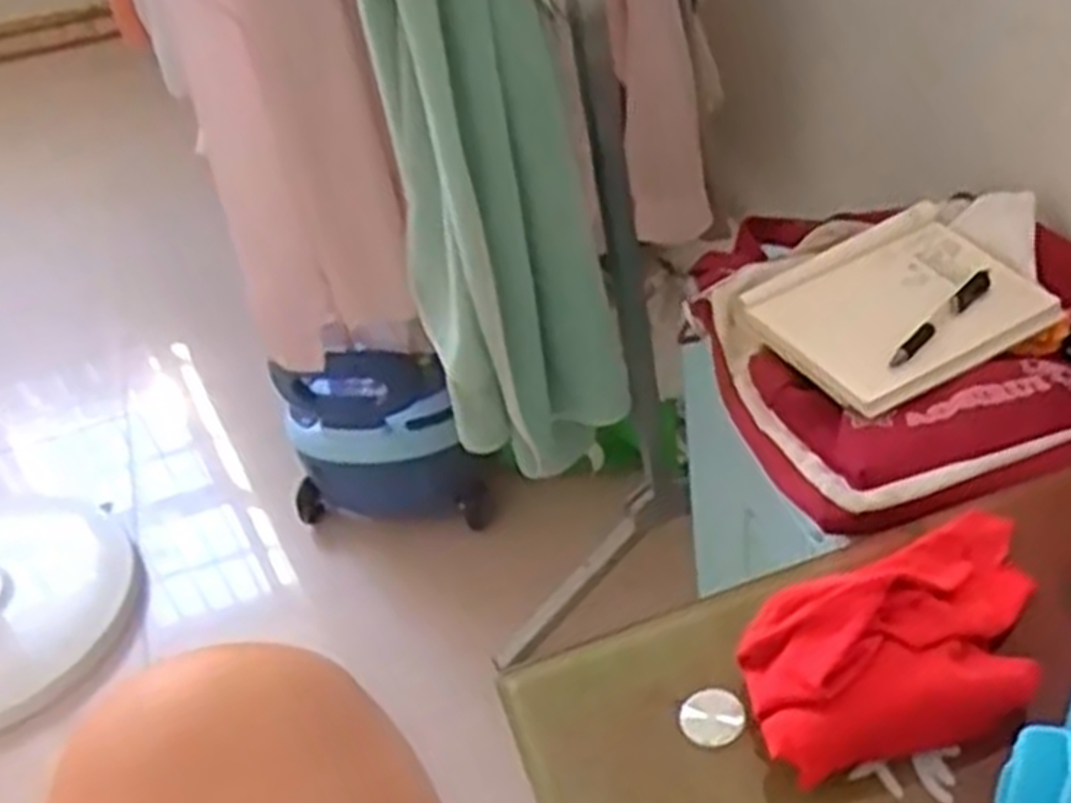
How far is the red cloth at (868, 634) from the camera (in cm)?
62.4
